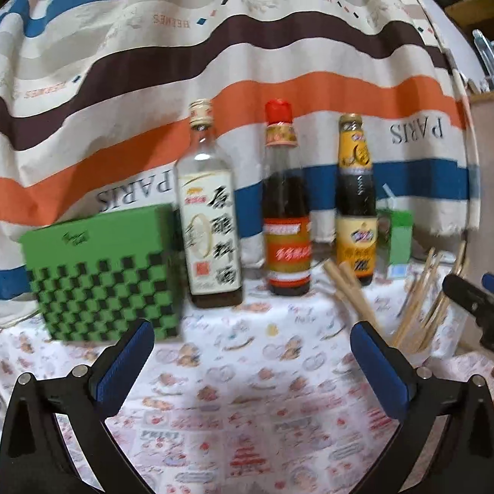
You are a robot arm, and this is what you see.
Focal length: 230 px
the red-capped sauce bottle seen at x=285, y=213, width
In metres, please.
0.06 metres

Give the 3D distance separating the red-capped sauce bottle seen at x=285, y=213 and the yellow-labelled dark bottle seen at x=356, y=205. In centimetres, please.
10 centimetres

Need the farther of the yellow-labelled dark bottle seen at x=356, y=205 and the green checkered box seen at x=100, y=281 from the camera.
the yellow-labelled dark bottle

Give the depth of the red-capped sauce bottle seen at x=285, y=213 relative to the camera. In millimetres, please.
275 millimetres

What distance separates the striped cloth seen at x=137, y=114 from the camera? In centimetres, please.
24 centimetres

